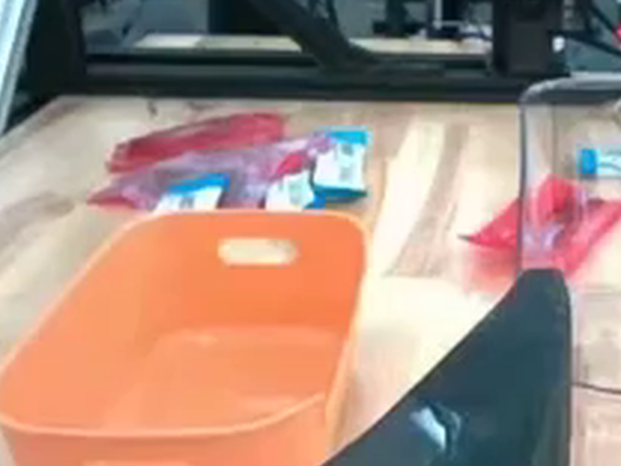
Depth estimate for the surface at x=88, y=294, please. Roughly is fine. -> Looks like 16in.
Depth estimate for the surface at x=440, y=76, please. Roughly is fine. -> Looks like 29in.
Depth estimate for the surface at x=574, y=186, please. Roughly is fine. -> Looks like 23in.
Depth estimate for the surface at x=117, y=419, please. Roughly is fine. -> Looks like 16in.
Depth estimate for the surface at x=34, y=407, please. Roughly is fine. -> Looks like 14in.
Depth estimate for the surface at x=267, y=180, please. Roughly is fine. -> Looks like 23in.
